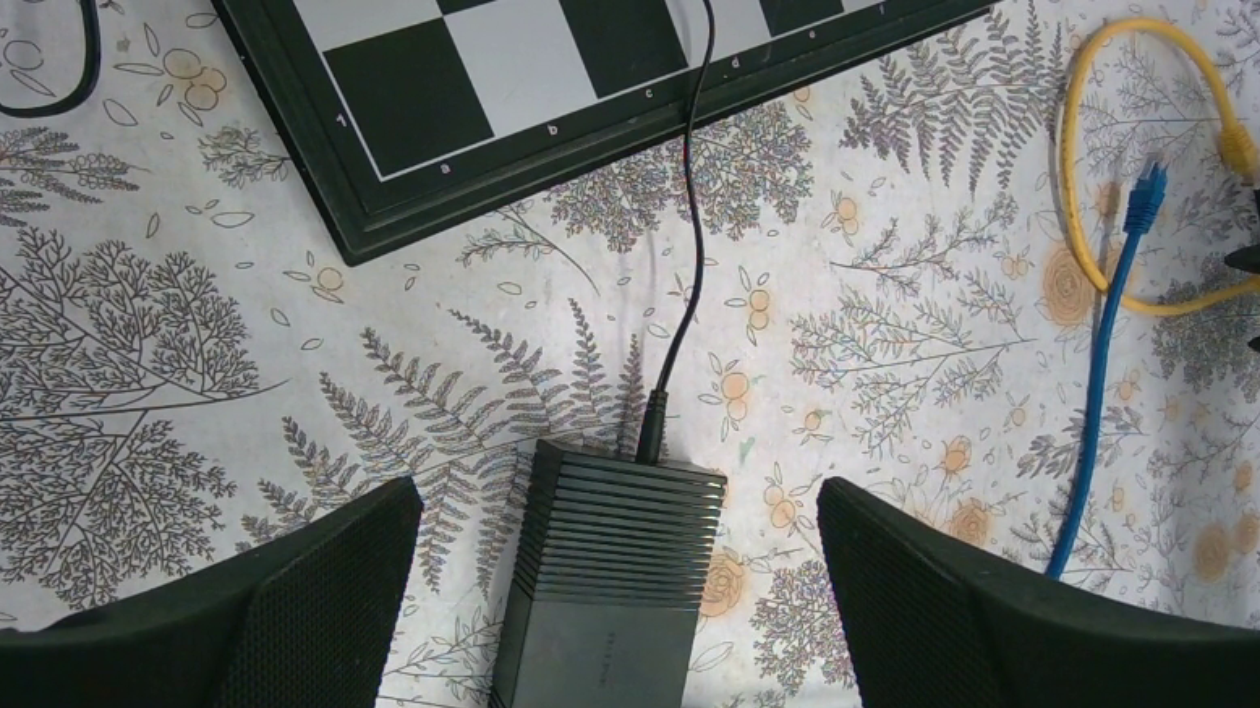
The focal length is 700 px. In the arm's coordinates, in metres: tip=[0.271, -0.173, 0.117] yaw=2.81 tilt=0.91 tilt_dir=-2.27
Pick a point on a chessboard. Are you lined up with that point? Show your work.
Chessboard: at (449, 104)
Spot straight below the gripper: (498, 436)
Error right in the image ≈ -0.023 m
Error up in the image ≈ 0.099 m
Image right, in the arm's axes = (cos(yaw), sin(yaw)) = (cos(2.81), sin(2.81)) = (-0.946, 0.326)
Image up, in the arm's axes = (-sin(yaw), cos(yaw)) = (-0.326, -0.946)
Move = error right × image right + error up × image up = -0.023 × (-0.946, 0.326) + 0.099 × (-0.326, -0.946) = (-0.011, -0.101) m
New position = tip + move = (0.271, -0.173) + (-0.011, -0.101) = (0.260, -0.274) m
Length of the move = √((-0.011)² + (-0.101)²) = 0.102 m
Lined up (within 0.02 m)? 0.102 ≥ 0.02, so no
